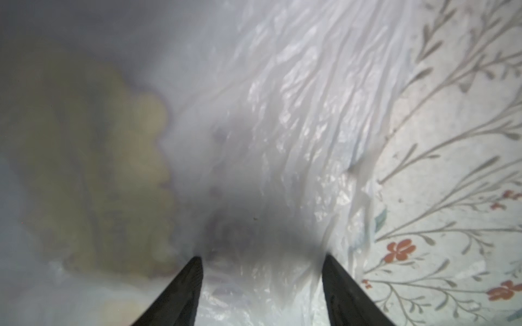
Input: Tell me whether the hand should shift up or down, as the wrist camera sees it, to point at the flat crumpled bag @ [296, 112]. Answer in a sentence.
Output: To line up on the flat crumpled bag @ [296, 112], the camera view shows the gripper should go up.
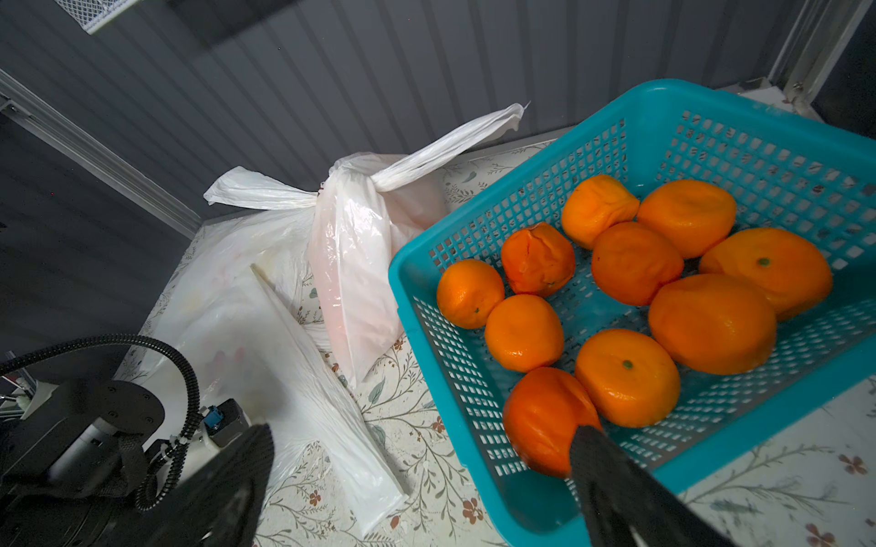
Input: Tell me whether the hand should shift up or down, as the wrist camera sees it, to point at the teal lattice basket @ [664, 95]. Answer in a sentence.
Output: To line up on the teal lattice basket @ [664, 95], the camera view shows the gripper should go up.
